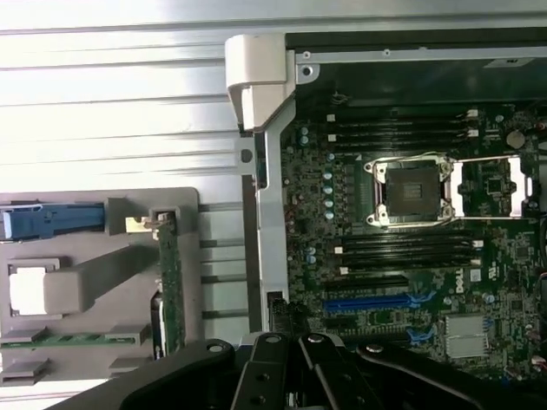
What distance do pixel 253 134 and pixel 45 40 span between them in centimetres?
30.4

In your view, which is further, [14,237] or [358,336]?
[358,336]

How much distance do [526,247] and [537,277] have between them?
0.036 meters

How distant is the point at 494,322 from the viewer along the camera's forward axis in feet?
1.221

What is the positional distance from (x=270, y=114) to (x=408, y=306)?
27.1 cm

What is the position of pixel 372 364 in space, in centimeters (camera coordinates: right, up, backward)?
(2.8, -4.5, -9.5)

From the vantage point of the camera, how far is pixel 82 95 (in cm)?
36.9

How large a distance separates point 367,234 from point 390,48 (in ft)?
0.658

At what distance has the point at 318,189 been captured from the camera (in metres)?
0.360

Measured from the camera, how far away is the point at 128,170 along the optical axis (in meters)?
0.374

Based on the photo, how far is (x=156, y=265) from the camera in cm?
37.1

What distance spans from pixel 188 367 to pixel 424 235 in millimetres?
331

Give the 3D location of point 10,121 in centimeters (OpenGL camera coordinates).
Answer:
(-28.7, 9.1, -36.9)

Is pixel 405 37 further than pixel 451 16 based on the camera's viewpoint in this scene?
No

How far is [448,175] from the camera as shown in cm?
36.1

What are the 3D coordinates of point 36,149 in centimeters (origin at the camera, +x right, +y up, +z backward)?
(-26.0, 6.1, -37.1)

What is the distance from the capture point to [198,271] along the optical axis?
1.228 feet

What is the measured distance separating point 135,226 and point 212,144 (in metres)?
0.154

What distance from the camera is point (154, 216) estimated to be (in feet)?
1.078

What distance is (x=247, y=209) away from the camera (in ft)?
1.177
